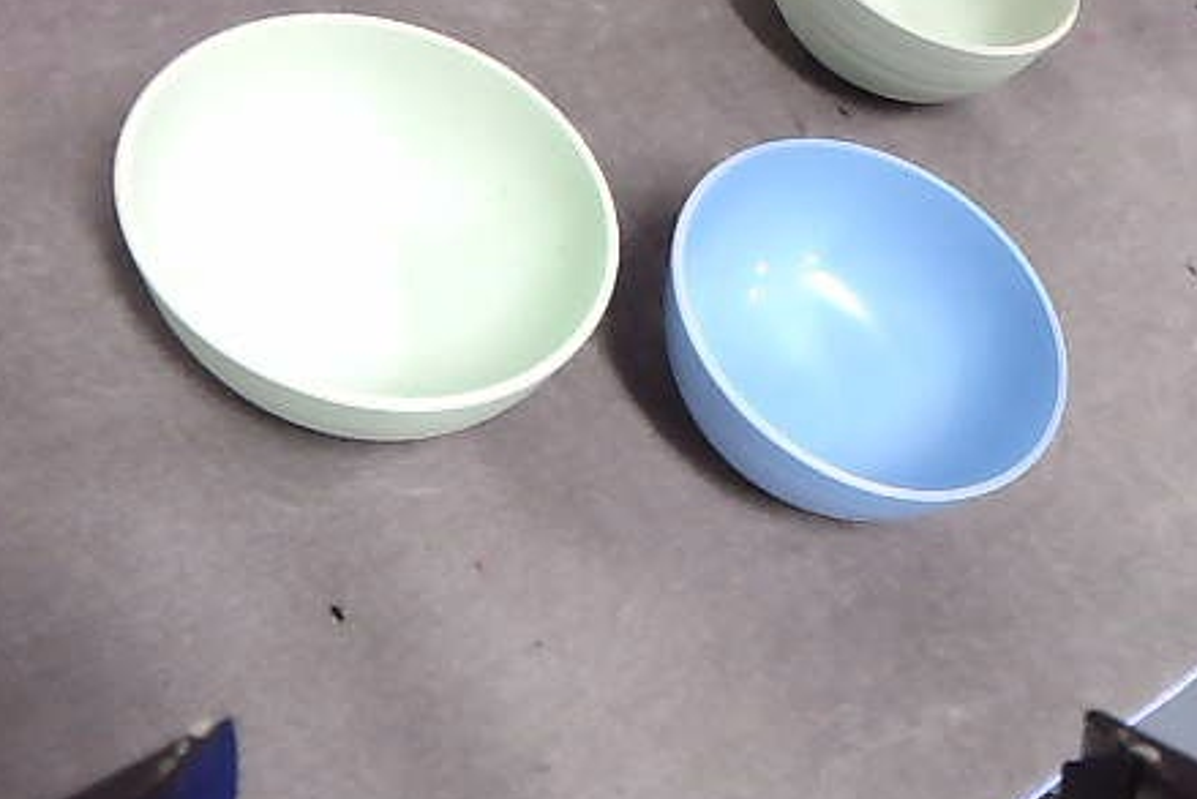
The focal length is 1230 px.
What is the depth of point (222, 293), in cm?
36.9
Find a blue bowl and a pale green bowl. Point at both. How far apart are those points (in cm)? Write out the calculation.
Blue bowl: at (868, 323), depth ≈ 45.3 cm
Pale green bowl: at (366, 224), depth ≈ 40.1 cm
Gap across the image ≈ 17.3 cm
Depth gap = 45.3 - 40.1 = 5.2 cm
Distance = √(gap across the image² + depth gap²) = √(17.3² + 5.2²) = 18.1 cm
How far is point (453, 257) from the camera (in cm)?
40.3
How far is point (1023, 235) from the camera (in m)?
0.521
